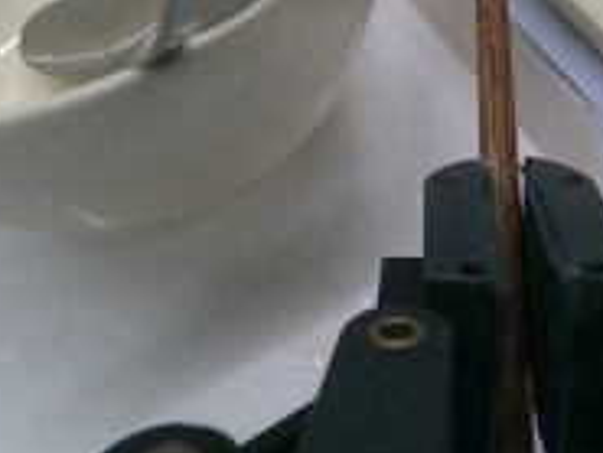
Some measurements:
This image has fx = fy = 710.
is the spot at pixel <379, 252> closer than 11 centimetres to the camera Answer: no
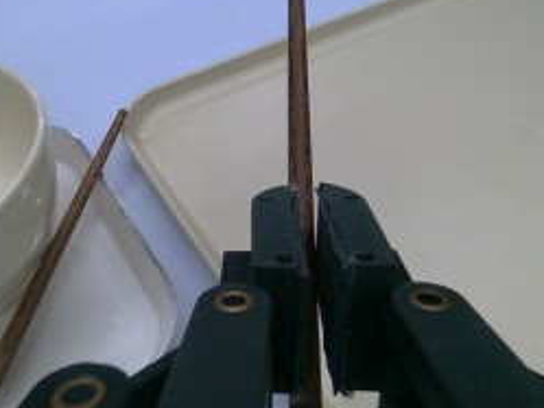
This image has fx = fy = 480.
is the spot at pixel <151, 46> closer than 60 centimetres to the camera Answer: yes
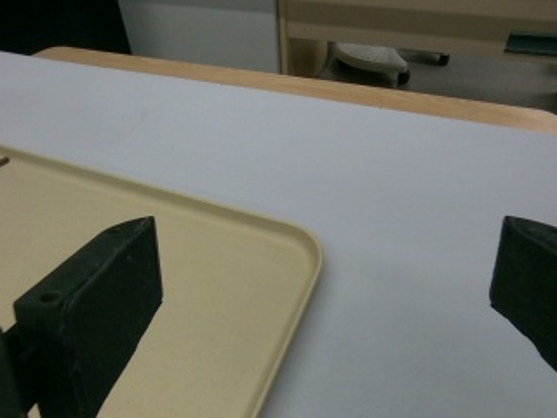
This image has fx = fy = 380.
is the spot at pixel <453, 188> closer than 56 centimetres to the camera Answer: yes
